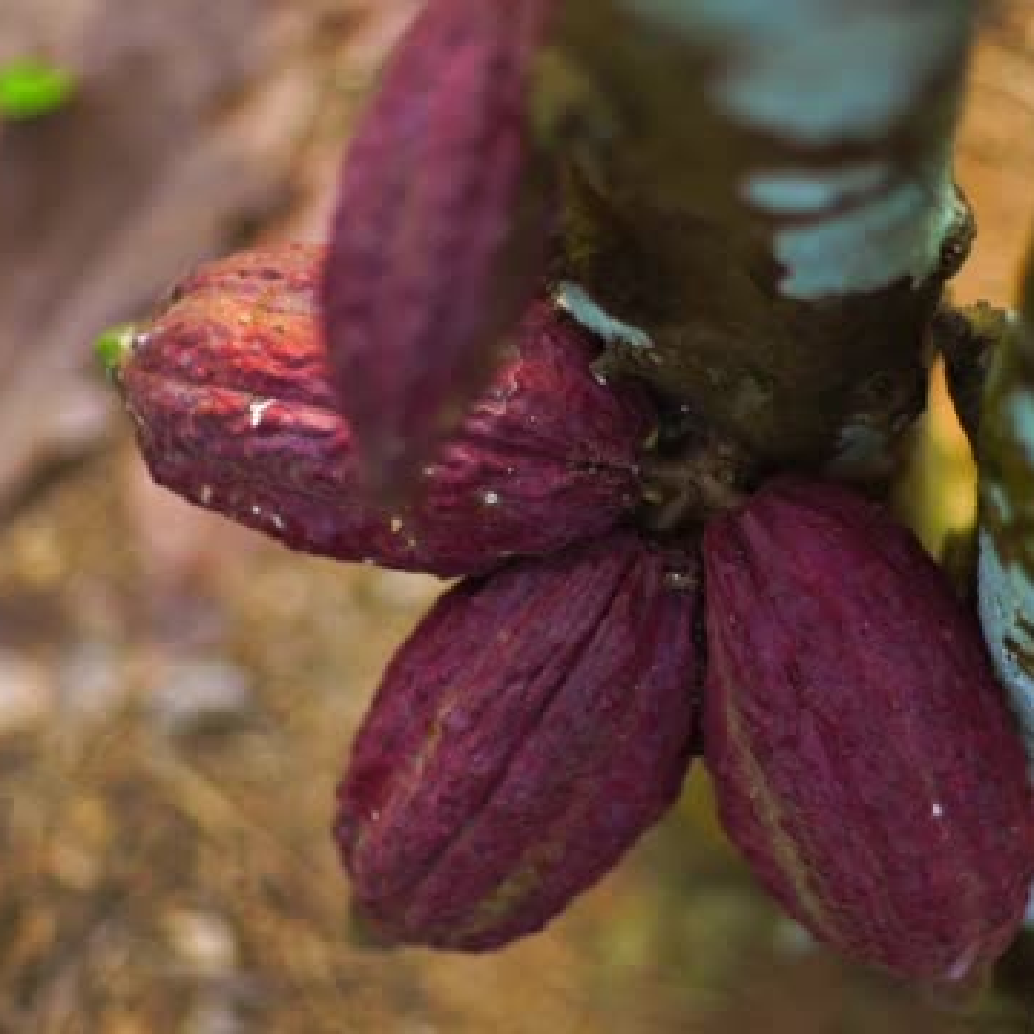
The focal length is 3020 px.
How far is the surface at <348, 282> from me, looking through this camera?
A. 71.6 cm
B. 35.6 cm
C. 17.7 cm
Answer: A
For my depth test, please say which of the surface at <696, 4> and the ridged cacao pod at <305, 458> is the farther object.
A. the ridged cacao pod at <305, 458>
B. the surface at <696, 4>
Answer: A
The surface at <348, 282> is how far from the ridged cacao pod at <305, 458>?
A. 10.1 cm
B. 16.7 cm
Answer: B
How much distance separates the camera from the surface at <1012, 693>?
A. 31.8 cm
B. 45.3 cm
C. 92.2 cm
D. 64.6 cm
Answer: C
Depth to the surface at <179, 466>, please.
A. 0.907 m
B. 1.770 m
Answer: A
